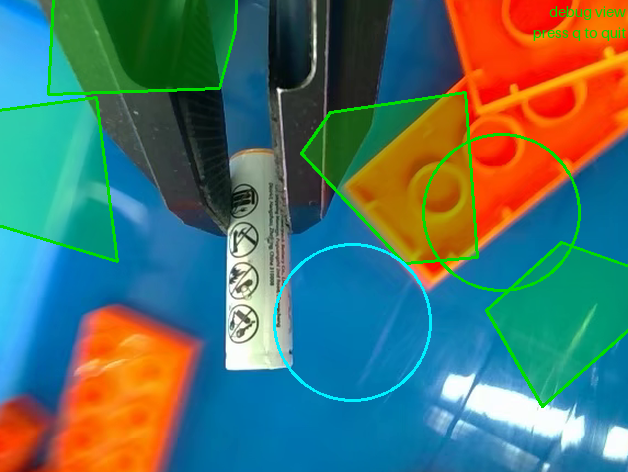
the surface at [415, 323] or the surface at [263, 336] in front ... the surface at [263, 336]
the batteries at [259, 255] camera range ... 0.092 meters
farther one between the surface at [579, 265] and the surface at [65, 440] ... the surface at [65, 440]
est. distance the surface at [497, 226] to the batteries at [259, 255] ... 0.056 meters
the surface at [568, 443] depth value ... 0.118 meters
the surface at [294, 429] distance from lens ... 0.135 meters
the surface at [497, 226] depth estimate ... 0.100 meters
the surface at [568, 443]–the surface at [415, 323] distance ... 0.055 meters
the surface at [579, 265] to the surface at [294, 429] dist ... 0.096 meters
